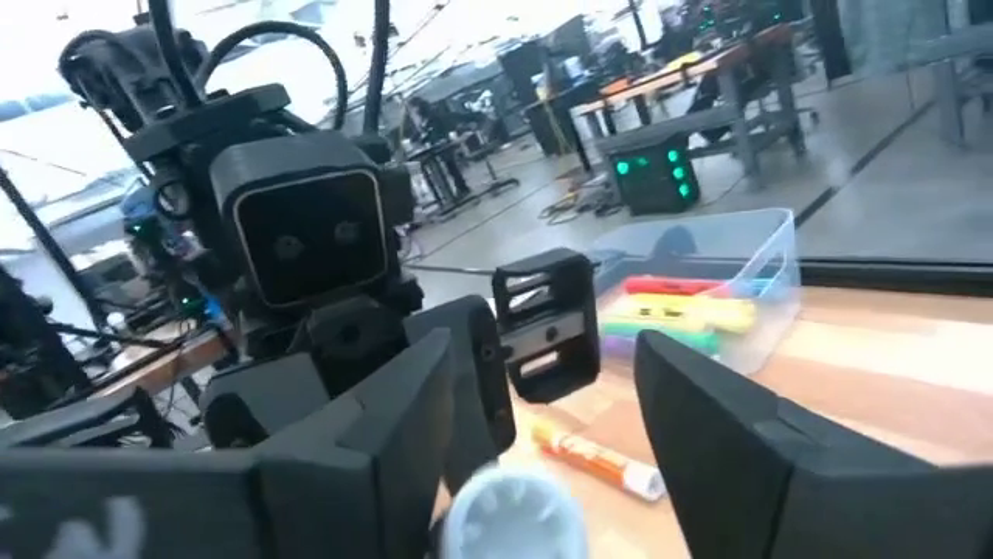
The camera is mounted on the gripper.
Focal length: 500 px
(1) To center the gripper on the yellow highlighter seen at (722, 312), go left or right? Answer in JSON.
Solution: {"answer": "right"}
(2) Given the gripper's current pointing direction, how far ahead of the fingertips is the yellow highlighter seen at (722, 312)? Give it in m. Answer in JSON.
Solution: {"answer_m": 0.273}
